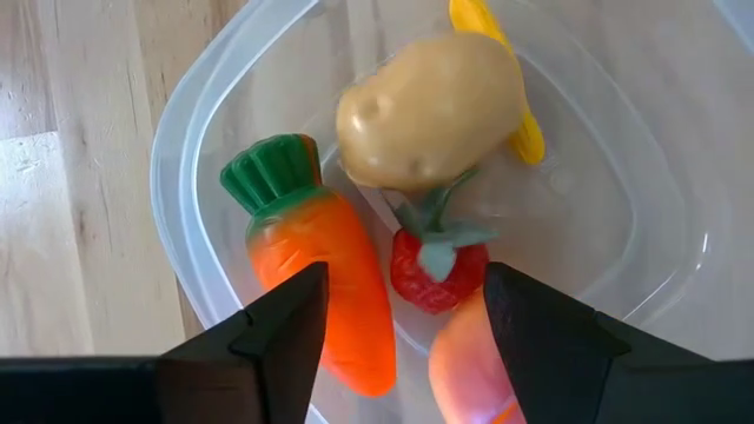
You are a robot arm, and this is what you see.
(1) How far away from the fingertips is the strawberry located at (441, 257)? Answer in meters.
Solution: 0.013 m
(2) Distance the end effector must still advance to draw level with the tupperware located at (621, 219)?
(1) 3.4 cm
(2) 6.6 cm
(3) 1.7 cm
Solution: 1
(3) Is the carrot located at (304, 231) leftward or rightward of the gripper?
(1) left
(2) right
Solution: 1
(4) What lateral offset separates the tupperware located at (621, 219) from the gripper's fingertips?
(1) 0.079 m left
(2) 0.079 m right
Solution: 2
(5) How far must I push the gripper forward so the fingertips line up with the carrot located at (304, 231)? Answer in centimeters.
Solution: 1.1 cm
